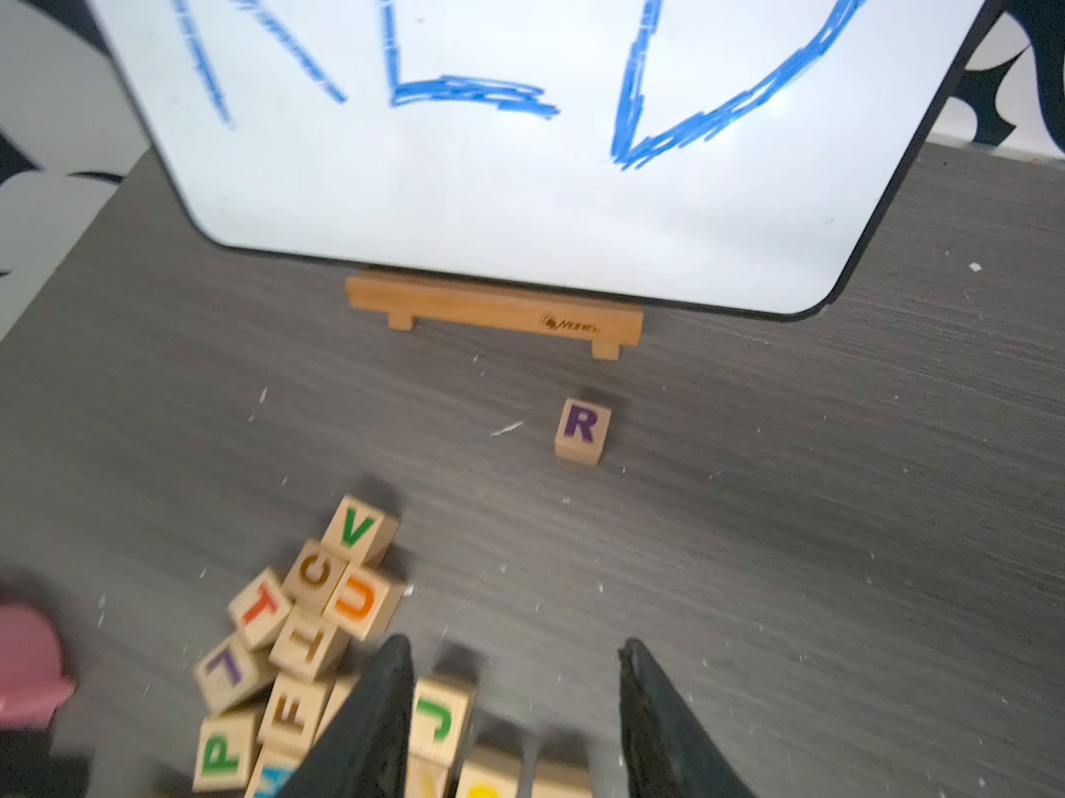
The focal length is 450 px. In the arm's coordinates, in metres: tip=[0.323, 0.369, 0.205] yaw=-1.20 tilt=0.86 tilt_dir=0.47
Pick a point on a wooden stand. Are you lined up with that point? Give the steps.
Wooden stand: pixel (603, 322)
Where the gripper would land, going straight down: (575, 618)
Offset right in the picture ≈ 0.024 m
Offset up in the picture ≈ 0.155 m
Picture right, in the arm's axes = (cos(yaw), sin(yaw)) = (cos(-1.20), sin(-1.20)) = (0.362, -0.932)
Picture up, in the arm's axes = (-sin(yaw), cos(yaw)) = (0.932, 0.362)
Move = offset right × picture right + offset up × picture up = 0.024 × (0.362, -0.932) + 0.155 × (0.932, 0.362) = (0.153, 0.034) m
Target = tip + move = (0.323, 0.369) + (0.153, 0.034) = (0.476, 0.403) m
Distance to move = √(0.153² + 0.034²) = 0.157 m
Lined up (within 0.02 m)? 0.157 ≥ 0.02, so no
